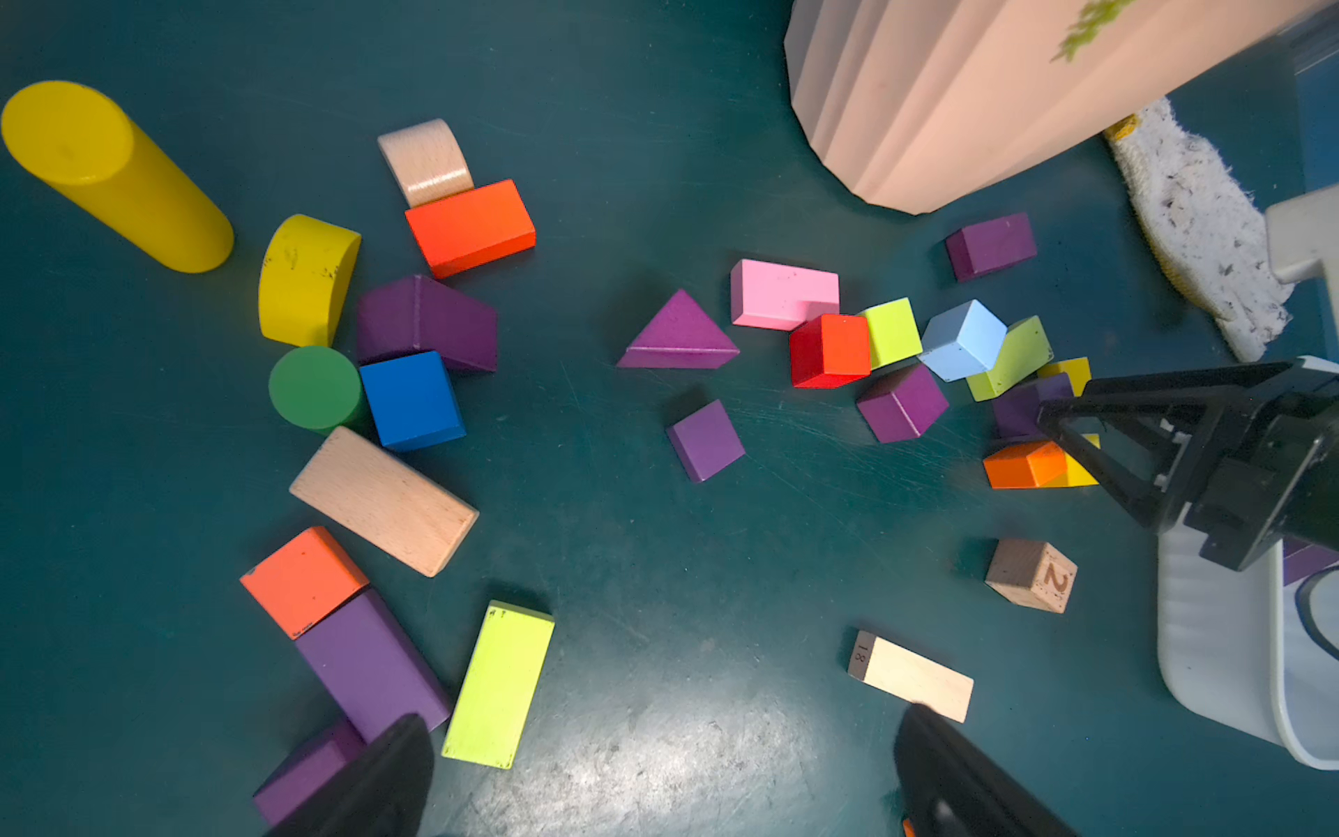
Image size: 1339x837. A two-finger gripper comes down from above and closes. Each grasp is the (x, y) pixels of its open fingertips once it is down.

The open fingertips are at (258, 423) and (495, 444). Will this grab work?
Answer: Yes

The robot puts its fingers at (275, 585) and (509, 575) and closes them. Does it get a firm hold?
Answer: No

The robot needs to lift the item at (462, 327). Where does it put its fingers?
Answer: [[261, 409], [494, 435]]

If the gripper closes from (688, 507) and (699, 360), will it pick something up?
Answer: No

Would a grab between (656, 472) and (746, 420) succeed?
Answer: Yes

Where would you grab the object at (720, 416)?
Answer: [[660, 467], [739, 417]]

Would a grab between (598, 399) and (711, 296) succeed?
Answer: Yes

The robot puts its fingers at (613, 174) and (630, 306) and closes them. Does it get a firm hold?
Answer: No

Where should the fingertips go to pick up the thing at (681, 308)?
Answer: [[666, 285], [672, 388]]

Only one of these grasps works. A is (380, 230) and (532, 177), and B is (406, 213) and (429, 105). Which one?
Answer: A

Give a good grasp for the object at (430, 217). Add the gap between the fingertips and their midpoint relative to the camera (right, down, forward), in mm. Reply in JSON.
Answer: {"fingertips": [[375, 206], [542, 195]], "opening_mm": 73, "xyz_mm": [-91, -110, 217]}

